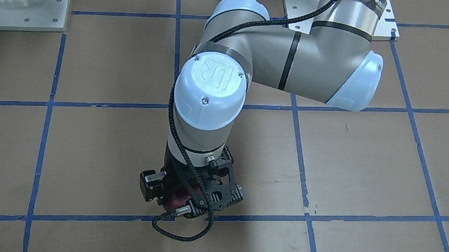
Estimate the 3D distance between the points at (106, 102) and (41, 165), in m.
0.179
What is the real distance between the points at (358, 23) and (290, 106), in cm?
42.7
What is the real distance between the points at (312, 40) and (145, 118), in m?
0.457
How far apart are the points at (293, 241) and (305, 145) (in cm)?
19.9
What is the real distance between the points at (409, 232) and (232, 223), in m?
0.314
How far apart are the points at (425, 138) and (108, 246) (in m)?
0.640
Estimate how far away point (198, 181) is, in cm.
66.5
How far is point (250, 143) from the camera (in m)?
0.938
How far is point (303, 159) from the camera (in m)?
0.927
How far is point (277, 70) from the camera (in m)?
0.574
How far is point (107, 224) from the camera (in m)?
0.837
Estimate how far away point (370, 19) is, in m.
0.567
